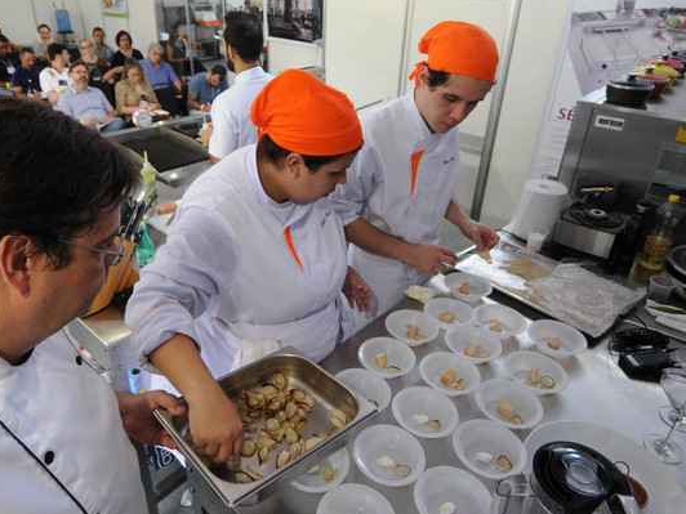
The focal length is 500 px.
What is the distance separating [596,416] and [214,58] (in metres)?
8.59

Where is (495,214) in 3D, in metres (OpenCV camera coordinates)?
(1.25, -0.35, 4.34)

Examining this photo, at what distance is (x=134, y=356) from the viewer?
1.83m

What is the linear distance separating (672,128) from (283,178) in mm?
1521

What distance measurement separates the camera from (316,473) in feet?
3.41

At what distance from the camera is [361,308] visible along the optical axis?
67.8 inches

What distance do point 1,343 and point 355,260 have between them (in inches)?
59.5

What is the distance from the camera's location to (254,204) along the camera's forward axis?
4.19 feet

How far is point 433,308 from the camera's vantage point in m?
1.64

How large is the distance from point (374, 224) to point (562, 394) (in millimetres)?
928

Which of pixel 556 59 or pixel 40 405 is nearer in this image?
pixel 40 405

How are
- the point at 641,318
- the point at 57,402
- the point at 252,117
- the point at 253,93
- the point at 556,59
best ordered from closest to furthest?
the point at 57,402
the point at 252,117
the point at 641,318
the point at 253,93
the point at 556,59

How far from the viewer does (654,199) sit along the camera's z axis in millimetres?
2054

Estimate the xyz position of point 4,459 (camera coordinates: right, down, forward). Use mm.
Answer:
(-491, 294, 680)

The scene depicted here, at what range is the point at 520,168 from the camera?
4.06 metres

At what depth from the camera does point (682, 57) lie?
3097 millimetres

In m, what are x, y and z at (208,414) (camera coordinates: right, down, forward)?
(-0.27, 0.31, 0.97)

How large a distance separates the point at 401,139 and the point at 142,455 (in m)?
1.47

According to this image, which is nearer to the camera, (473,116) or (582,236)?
(582,236)

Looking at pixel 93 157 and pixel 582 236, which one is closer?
pixel 93 157

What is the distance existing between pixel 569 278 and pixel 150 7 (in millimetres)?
8271

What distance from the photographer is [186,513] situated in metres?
2.02

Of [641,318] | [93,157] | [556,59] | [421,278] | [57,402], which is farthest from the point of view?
[556,59]
